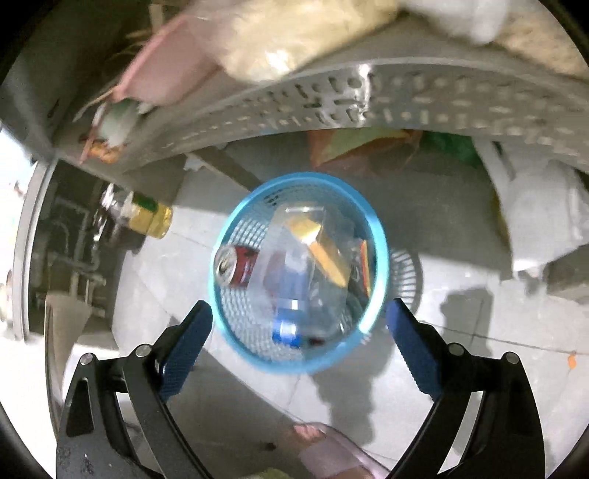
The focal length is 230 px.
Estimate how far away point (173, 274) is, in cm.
73.0
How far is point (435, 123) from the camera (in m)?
0.092
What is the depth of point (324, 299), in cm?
24.6
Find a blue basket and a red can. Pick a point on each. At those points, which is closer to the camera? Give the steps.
Blue basket: at (246, 227), depth ≈ 34.6 cm
Red can: at (234, 263), depth ≈ 27.9 cm
Comparison: 27.9 < 34.6
Closer to the camera: red can
